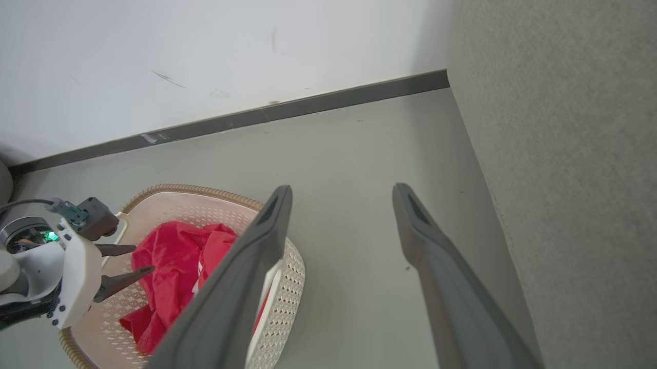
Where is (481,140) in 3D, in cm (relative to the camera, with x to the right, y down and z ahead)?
(17.0, -4.5, 27.8)

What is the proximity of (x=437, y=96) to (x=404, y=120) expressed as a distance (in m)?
0.088

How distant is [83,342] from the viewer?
0.949 feet

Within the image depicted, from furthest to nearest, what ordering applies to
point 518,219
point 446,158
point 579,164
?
point 446,158 → point 518,219 → point 579,164

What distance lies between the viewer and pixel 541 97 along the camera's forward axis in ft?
0.545

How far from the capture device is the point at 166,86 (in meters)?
0.539

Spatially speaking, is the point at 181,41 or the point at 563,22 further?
the point at 181,41

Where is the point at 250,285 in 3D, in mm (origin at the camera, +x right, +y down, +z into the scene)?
(-20, 28, 66)

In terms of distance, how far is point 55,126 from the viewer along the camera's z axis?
653 millimetres

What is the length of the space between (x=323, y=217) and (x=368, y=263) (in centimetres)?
11.2

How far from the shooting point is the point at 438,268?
68 mm

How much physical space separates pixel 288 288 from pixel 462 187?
31.1cm

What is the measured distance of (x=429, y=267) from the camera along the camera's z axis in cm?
7.0

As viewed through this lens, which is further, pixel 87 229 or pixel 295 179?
pixel 295 179

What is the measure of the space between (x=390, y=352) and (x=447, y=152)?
32.7 centimetres

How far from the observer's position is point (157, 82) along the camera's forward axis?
0.530 m

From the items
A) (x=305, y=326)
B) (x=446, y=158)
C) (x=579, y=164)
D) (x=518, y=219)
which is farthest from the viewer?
(x=446, y=158)

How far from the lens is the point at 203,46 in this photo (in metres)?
0.457

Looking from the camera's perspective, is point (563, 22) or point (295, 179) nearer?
point (563, 22)

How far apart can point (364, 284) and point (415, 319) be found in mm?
81

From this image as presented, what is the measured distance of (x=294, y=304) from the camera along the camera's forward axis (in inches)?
13.06

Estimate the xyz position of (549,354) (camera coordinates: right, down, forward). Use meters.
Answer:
(0.175, 0.137, 0.188)
